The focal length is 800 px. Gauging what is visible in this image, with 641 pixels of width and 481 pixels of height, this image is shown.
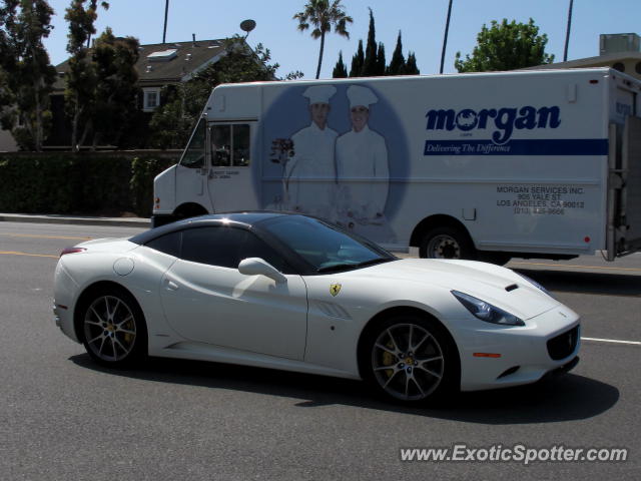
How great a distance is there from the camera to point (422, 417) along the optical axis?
5254 mm

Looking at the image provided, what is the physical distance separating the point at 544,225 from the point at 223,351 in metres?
7.03

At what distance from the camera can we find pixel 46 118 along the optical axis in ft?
117

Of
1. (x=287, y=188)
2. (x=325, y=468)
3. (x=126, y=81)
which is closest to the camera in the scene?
(x=325, y=468)

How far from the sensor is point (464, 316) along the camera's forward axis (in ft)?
17.5

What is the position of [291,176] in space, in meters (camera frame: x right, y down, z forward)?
(-0.49, -1.10, 13.91)

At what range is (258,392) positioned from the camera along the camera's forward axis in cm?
596

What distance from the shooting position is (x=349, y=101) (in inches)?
522

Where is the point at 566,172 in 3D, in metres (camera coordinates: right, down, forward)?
(3.54, -0.97, 11.58)

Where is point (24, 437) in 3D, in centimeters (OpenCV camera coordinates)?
(-182, 121, 493)

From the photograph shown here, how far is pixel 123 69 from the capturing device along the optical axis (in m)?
39.1

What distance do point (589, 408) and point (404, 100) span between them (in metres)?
8.13

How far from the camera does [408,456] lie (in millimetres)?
4539

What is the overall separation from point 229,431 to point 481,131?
824 centimetres

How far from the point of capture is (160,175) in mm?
15078

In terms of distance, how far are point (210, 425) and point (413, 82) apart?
8.72 metres

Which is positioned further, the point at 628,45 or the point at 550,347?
the point at 628,45

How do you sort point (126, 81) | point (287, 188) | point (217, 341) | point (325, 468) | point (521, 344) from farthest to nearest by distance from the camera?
1. point (126, 81)
2. point (287, 188)
3. point (217, 341)
4. point (521, 344)
5. point (325, 468)

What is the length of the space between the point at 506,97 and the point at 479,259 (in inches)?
99.2

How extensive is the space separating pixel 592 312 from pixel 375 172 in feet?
15.8

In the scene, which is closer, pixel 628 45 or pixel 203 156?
pixel 203 156

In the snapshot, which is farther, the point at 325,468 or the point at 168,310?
the point at 168,310

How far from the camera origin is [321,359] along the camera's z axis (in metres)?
5.75
